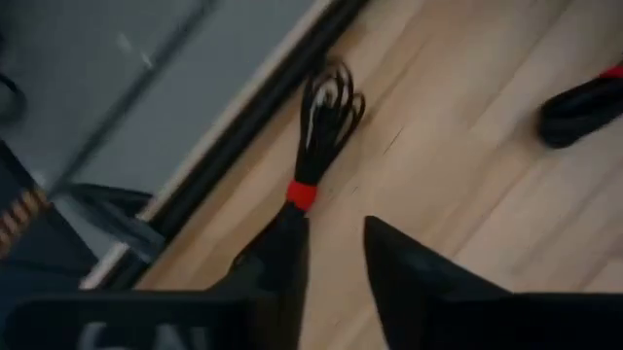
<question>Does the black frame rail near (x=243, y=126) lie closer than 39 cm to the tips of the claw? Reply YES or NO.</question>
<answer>YES</answer>
